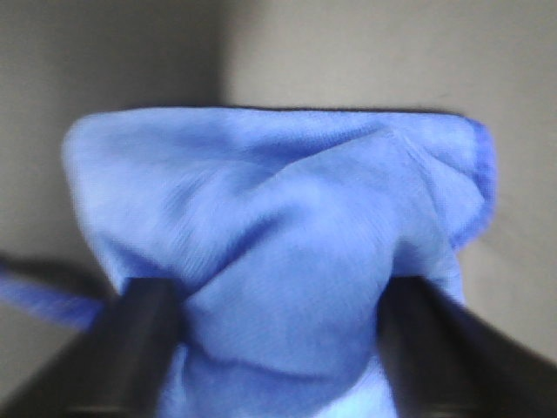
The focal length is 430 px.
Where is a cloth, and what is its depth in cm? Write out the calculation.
Position in the image: (283, 217)
Edges: (102, 262), (457, 262)
Span in pixels = 457 - 102 = 355 px
Physical span ~ 10.1 cm
Depth = focal length * physical span / span in pixels = 430 * 10.1 / 355 = 12.2 cm
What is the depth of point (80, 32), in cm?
12.2
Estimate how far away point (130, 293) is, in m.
0.098
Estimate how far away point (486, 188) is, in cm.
14.2
